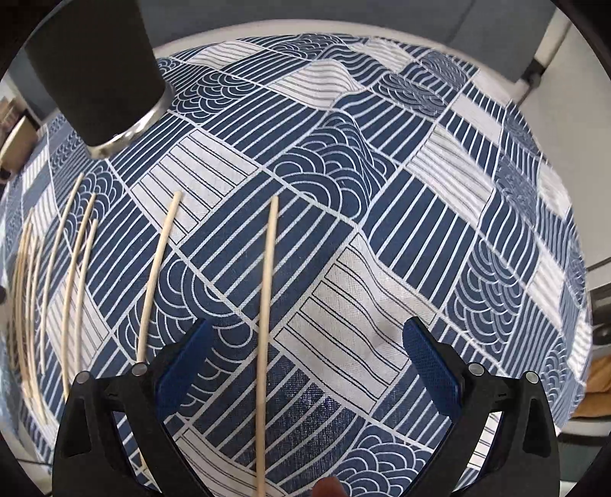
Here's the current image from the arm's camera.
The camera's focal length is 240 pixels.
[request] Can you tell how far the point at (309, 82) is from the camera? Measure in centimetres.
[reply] 17.9 cm
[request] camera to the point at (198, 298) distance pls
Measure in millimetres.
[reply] 119 mm
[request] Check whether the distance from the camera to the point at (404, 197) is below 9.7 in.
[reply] Yes
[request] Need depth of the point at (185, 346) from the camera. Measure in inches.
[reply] 3.2 in
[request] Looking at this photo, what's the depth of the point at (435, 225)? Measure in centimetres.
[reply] 13.9 cm
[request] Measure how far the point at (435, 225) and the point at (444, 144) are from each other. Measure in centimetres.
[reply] 8.9 cm
